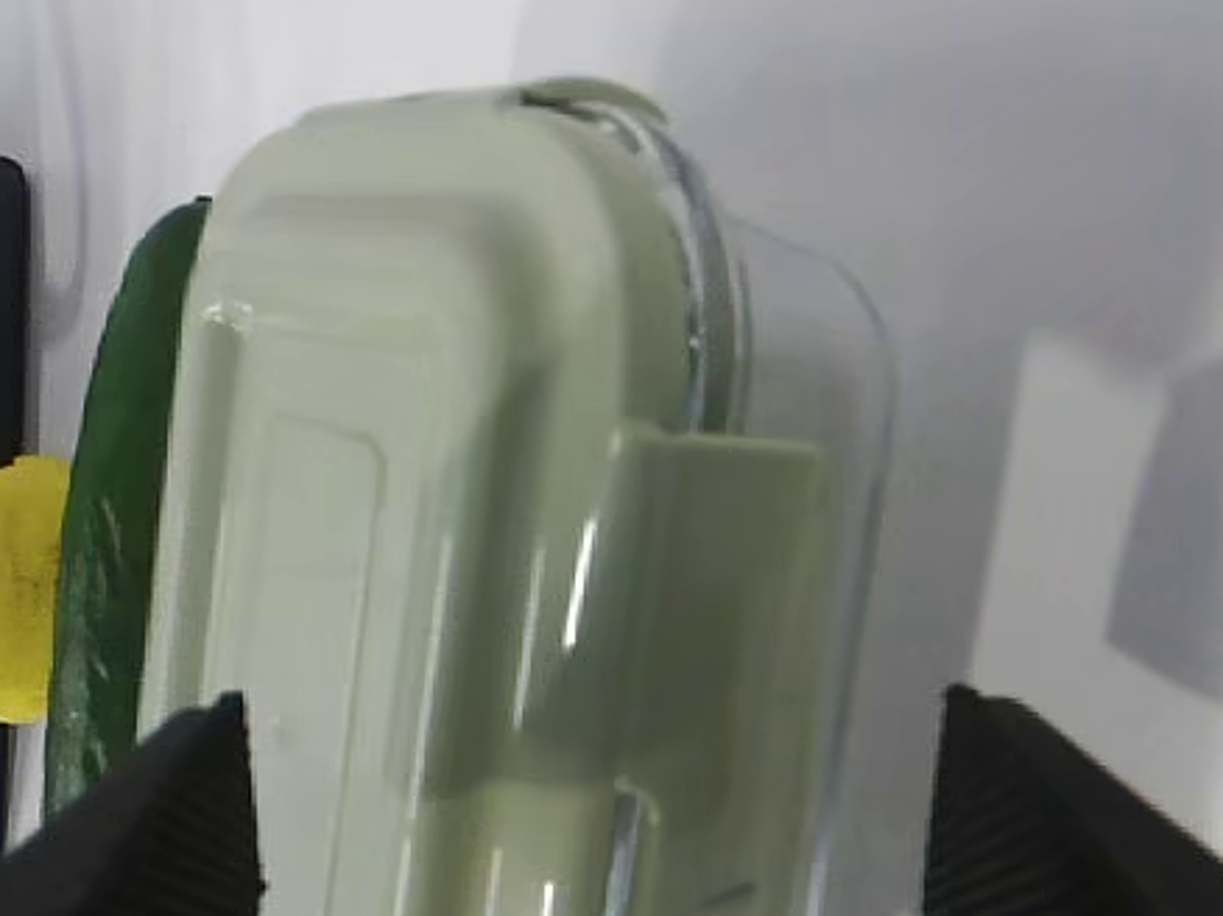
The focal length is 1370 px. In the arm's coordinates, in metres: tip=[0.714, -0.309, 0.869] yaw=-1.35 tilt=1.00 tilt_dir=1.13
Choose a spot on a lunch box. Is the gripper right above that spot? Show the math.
Lunch box: pixel (512, 607)
Going straight down, the gripper lands at: (670, 779)
Error right in the picture ≈ -0.012 m
Error up in the picture ≈ 0.016 m
Picture right, in the arm's axes = (cos(yaw), sin(yaw)) = (cos(-1.35), sin(-1.35)) = (0.219, -0.976)
Picture up, in the arm's axes = (-sin(yaw), cos(yaw)) = (0.976, 0.219)
Move = error right * picture right + error up * picture up = -0.012 * (0.219, -0.976) + 0.016 * (0.976, 0.219) = (0.013, 0.015) m
New position = tip + move = (0.714, -0.309) + (0.013, 0.015) = (0.727, -0.294) m
Length of the move = sqrt(0.013^2 + 0.015^2) = 0.01985 m
Lined up (within 0.02 m)? 0.01985 < 0.02, so yes
